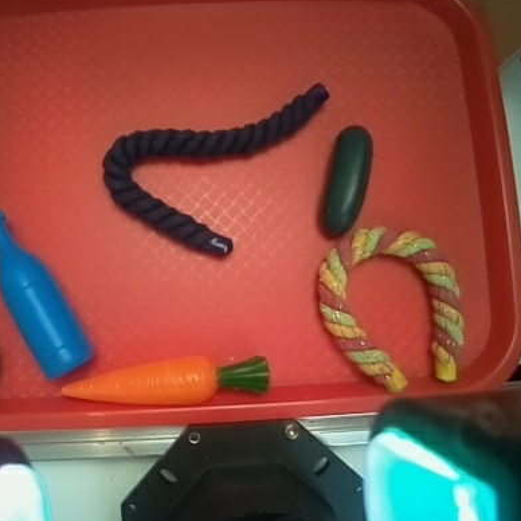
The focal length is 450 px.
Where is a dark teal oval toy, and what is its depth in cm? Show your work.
Position in the image: (348, 179)
Edge pixels: (334, 238), (359, 127)
Apparent span = √((359 - 334)² + (238 - 127)²) = 114 px
Real span ≈ 6.7 cm
Depth = focal length × real span / apparent span = 450 × 6.7 / 114 = 26.4 cm
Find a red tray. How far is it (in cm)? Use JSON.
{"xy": [207, 61], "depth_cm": 27.4}
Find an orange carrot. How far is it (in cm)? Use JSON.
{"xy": [156, 379], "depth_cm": 24.9}
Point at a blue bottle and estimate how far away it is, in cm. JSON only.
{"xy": [36, 298], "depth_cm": 24.9}
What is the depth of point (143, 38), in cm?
27.5
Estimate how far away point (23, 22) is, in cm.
27.4
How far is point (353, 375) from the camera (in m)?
0.27
